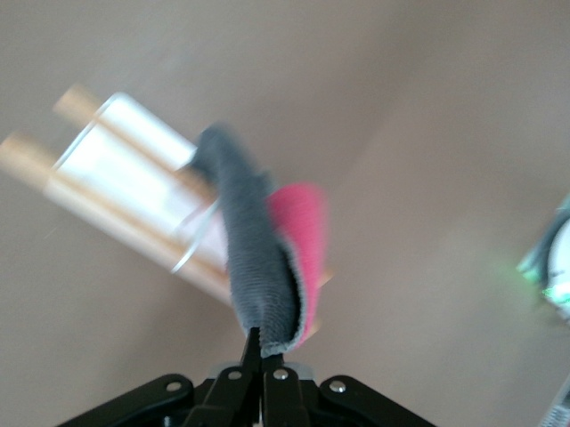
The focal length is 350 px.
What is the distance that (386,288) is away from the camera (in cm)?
45.0

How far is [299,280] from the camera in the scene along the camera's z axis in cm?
15.9

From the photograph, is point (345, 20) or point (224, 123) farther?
point (345, 20)

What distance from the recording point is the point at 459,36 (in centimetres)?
43.1

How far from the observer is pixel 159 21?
1.053 feet

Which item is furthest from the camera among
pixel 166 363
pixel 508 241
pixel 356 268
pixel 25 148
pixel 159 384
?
pixel 508 241

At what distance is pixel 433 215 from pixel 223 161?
0.334m

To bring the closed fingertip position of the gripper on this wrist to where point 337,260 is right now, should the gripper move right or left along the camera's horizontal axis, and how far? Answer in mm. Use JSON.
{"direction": "right", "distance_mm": 71}

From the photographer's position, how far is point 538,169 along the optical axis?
50.8cm

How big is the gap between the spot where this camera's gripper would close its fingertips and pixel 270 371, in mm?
47

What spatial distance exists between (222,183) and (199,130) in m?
0.163

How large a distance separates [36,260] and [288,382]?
30.8 centimetres

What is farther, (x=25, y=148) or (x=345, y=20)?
(x=345, y=20)

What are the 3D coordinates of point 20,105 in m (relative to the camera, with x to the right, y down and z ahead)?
(-0.230, -0.097, 0.296)

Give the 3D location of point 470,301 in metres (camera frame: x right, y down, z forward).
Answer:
(0.267, 0.123, 0.501)

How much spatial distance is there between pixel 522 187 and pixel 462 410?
35.1 centimetres

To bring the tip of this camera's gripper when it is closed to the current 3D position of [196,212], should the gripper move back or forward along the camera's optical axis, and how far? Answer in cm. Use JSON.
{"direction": "forward", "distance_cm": 19.1}

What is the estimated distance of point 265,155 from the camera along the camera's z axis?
37.2 centimetres

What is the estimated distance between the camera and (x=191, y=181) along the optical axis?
34.8cm

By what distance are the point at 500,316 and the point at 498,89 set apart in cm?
33.5

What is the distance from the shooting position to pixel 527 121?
48.7cm

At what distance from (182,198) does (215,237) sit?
0.176 ft

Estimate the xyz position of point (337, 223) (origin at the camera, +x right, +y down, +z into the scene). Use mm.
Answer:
(59, 8, 412)

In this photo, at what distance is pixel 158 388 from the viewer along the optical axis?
0.108m

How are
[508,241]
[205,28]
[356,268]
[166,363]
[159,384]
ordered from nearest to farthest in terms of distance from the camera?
[159,384], [205,28], [166,363], [356,268], [508,241]

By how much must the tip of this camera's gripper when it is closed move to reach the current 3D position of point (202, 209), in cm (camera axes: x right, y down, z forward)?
(-7.8, -7.0, 19.3)
